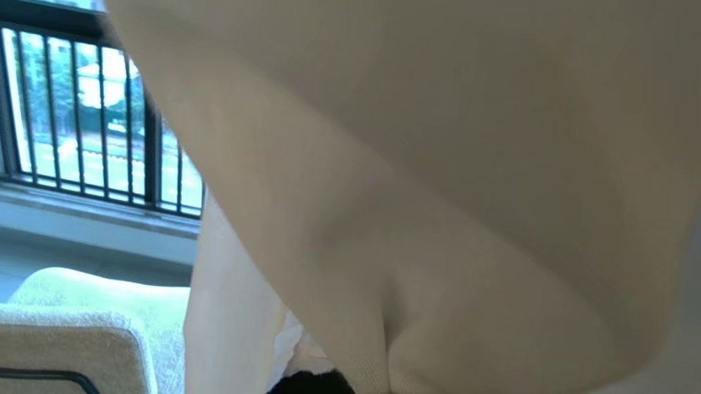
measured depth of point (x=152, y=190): 2.2 m
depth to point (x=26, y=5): 1.9 m
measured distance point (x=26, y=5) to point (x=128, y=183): 0.9 m
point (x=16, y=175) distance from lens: 2.2 m
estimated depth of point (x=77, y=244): 2.2 m
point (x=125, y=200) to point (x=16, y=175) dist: 0.6 m
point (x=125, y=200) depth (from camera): 2.3 m
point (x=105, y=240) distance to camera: 2.2 m
